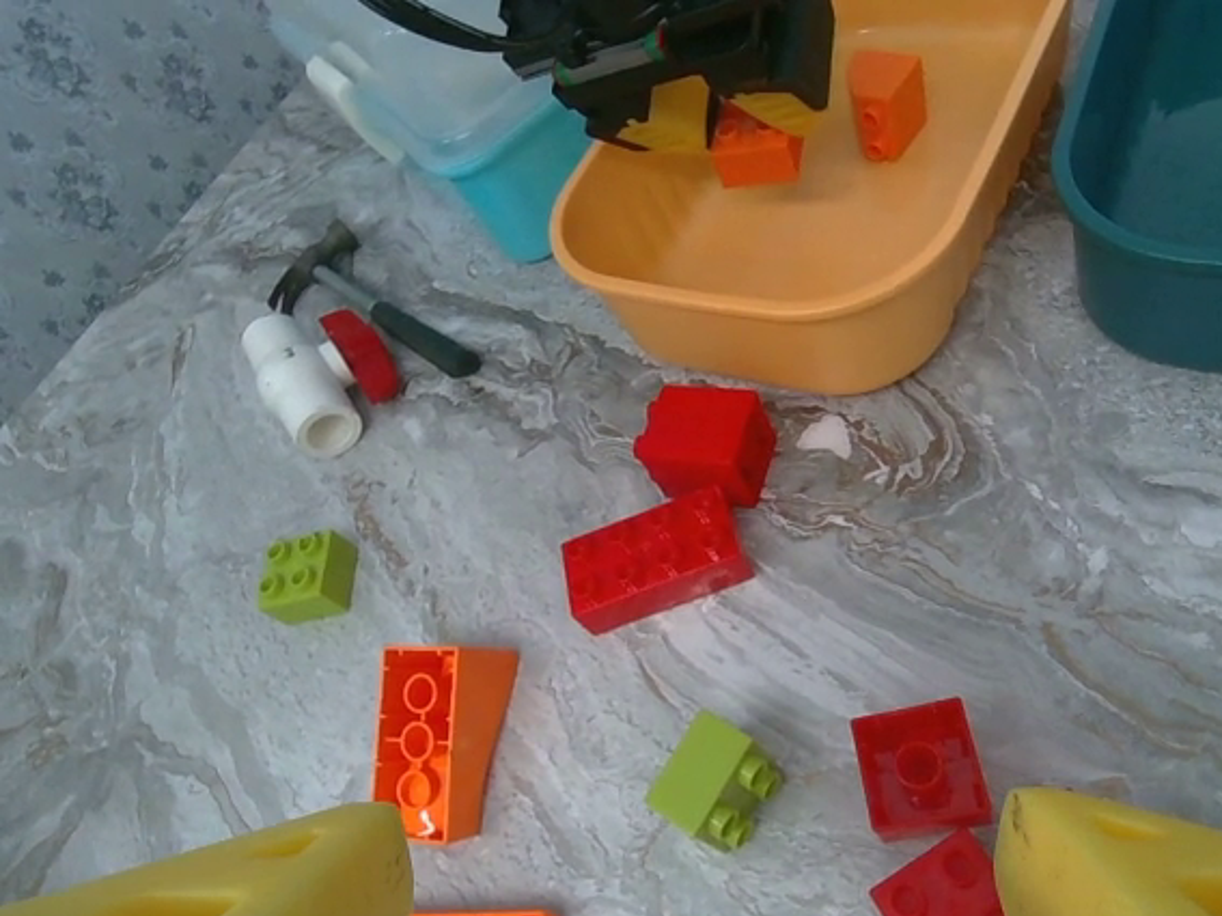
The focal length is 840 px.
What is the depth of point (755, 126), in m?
0.333
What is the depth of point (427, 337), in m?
0.409
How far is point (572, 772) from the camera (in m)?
0.286
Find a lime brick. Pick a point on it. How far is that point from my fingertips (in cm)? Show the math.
Where the fingertips would meet: pixel (702, 836), depth: about 9.3 cm
Lime brick: pixel (716, 779), depth: about 23.6 cm
Ahead = object depth - fingertip depth = 23.6 - 9.3 = 14.3 cm
Right of the fingertips: about 0.6 cm
Down from the fingertips: about 3.8 cm
Total distance = sqrt(ahead^2 + right^2 + down^2) = sqrt(14.3^2 + 0.6^2 + 3.8^2) = 14.8 cm
